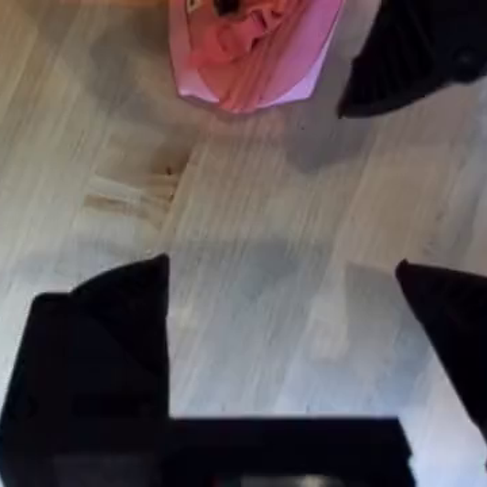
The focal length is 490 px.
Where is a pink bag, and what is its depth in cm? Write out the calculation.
Pixel: (249, 53)
Opposite edges: (172, 56), (323, 56)
Size in the image = 323 - 172 = 151 px
Actual size ≈ 7.9 cm
Distance = focal length · actual size / size in the image = 490 · 7.9 / 151 = 25.6 cm
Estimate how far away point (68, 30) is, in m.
0.282
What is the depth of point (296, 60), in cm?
25.0
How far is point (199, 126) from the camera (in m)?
0.275
